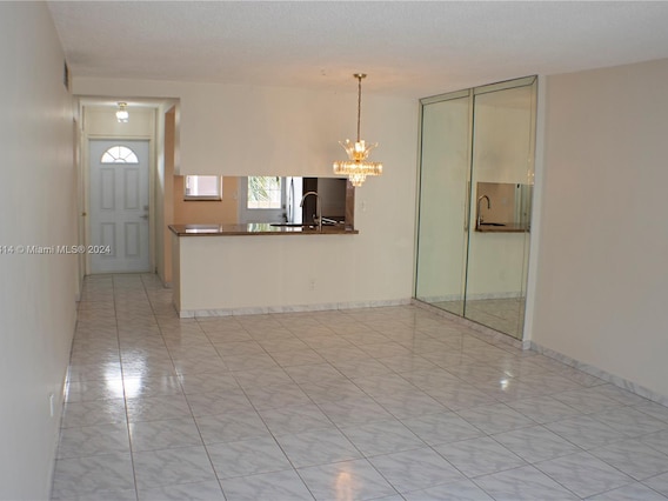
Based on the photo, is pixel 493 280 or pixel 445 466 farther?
pixel 493 280

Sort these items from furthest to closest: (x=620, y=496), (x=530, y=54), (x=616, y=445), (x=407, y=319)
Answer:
(x=407, y=319), (x=530, y=54), (x=616, y=445), (x=620, y=496)

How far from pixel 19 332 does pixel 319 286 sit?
5.16m

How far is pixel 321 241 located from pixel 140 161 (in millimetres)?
3643

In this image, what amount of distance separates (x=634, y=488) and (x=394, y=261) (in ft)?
15.0

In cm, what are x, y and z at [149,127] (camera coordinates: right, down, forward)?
(-267, -179, 923)

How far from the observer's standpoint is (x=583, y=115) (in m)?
5.14

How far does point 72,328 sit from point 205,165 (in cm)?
215

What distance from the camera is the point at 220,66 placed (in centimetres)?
554

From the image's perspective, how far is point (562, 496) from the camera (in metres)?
3.13

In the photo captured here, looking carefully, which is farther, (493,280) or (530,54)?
(493,280)

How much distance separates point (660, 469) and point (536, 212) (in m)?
2.64

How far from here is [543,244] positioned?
5606 millimetres

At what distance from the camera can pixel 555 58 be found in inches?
185

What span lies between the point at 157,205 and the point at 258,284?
2996 millimetres

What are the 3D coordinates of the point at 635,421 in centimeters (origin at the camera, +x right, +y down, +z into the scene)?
(199, 113, 418)

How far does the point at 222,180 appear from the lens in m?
8.89

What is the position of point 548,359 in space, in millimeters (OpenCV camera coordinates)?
(1873, 949, 5528)

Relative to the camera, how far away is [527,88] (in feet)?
18.7

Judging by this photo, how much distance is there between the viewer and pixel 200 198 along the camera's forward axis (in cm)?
880

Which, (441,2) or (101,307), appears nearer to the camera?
(441,2)

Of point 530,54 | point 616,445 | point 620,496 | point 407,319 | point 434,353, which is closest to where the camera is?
point 620,496

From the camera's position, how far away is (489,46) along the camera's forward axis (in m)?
4.37
